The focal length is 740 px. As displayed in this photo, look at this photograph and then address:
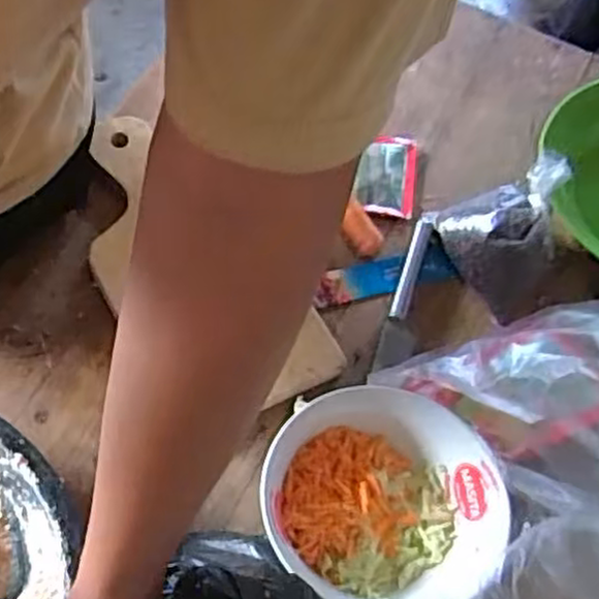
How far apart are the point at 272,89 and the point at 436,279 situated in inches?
16.10

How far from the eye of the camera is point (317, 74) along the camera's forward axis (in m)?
0.262

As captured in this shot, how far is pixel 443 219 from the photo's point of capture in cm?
67.4

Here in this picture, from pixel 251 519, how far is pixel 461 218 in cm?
30.5

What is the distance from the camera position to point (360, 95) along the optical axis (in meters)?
0.277

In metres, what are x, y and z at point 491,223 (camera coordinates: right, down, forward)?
(0.138, -0.050, 0.643)

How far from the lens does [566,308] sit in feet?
2.104

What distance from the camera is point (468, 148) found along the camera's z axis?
741mm

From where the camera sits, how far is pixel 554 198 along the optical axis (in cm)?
69.7

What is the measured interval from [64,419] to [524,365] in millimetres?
330

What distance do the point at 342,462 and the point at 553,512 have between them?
129mm

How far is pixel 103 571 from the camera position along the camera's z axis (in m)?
0.357

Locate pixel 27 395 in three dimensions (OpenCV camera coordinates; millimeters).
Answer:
(-203, 70, 530)

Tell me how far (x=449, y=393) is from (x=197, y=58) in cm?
36.8

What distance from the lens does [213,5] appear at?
0.825ft

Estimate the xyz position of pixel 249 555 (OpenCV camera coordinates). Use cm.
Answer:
(-3.1, 16.5, 46.4)

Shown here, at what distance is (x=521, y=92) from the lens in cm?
79.1
